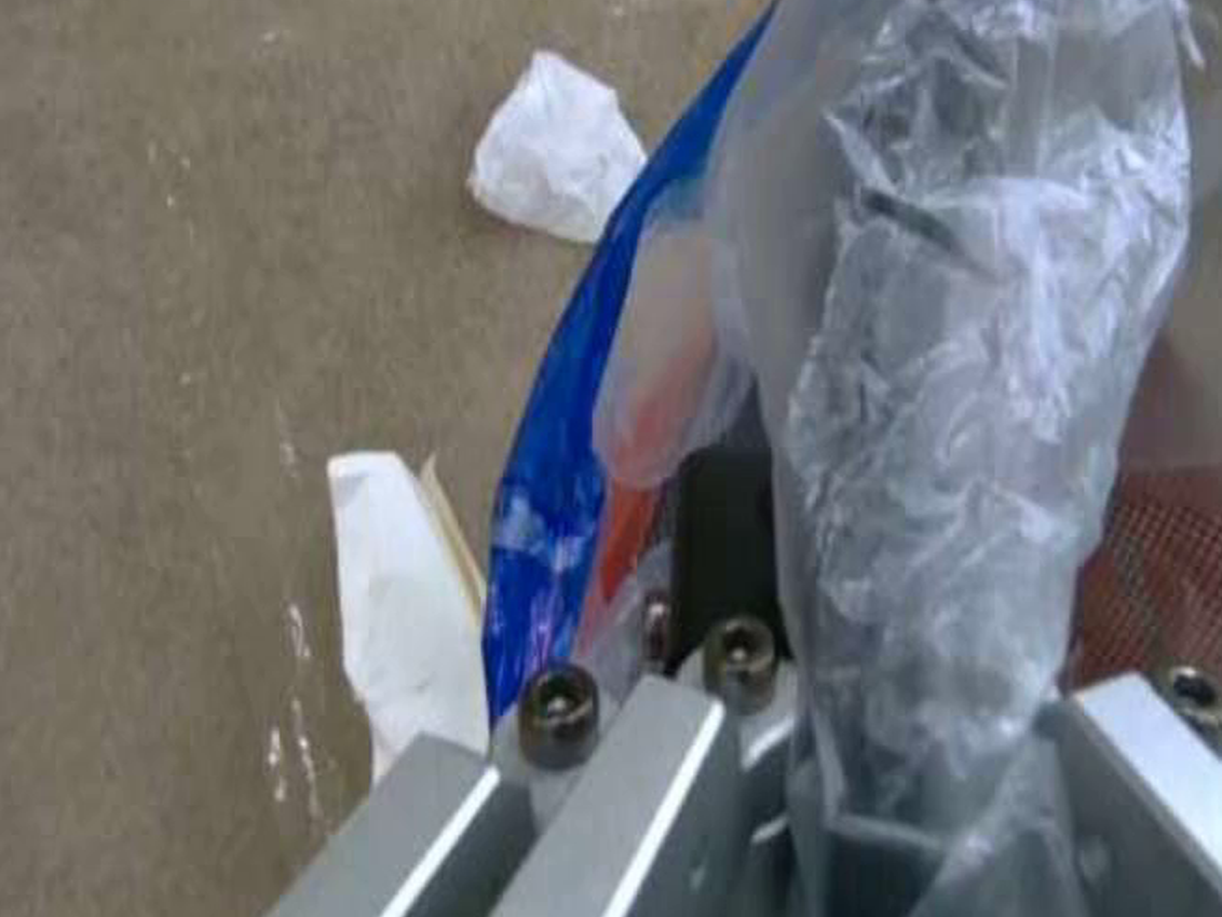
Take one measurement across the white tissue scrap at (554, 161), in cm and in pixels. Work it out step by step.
Actual span ~ 8.9 cm
Edge pixels: (517, 222), (603, 84)
Span in pixels = sqrt((603 - 517)**2 + (222 - 84)**2) = 163 px
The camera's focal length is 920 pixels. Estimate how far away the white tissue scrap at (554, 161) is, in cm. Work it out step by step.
Depth = focal length * actual span / span in pixels = 920 * 8.9 / 163 = 50.2 cm
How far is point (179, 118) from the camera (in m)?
0.46
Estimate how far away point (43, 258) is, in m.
0.42
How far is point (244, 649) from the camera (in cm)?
40.1
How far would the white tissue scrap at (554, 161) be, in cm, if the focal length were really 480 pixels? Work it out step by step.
Depth = focal length * actual span / span in pixels = 480 * 8.9 / 163 = 26.2 cm
